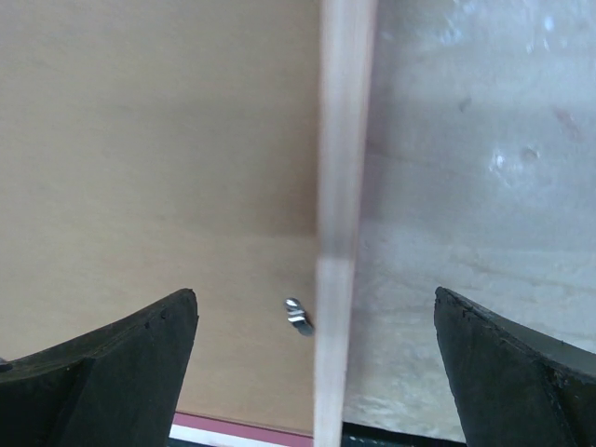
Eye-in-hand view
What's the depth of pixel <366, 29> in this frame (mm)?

It's 130 millimetres away.

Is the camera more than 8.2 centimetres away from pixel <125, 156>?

yes

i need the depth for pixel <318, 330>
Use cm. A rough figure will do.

19 centimetres or so.

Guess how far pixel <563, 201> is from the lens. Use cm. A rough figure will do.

It's 15 centimetres away.

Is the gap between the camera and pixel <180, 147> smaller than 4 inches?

no

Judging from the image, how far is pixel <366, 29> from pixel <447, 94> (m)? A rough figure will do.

Close to 0.04 metres.

